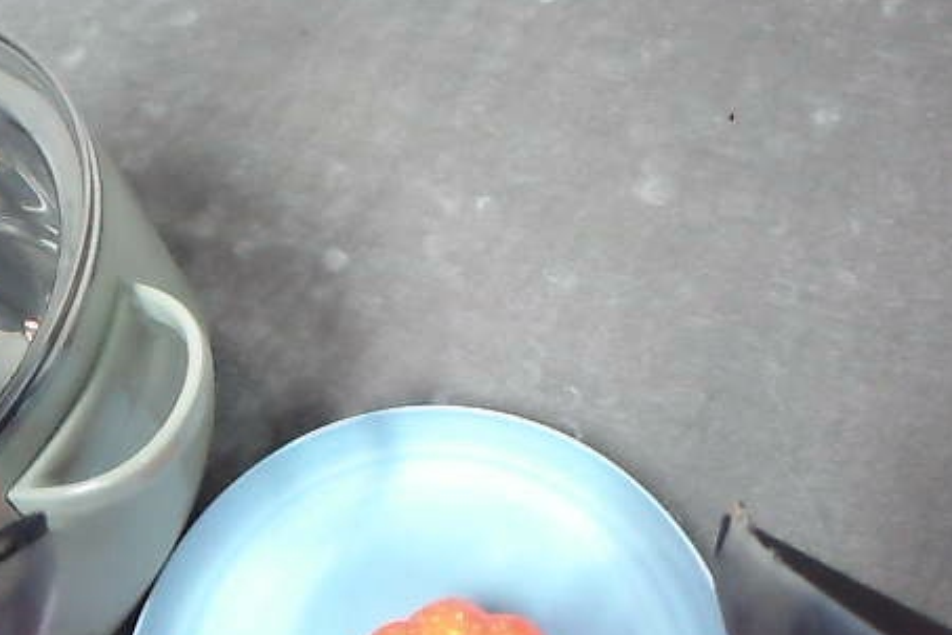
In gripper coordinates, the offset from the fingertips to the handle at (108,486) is 72 mm to the left, 47 mm down and 100 mm forward.
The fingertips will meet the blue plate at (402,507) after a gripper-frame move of 6 mm to the right, 109 mm down and 196 mm forward.
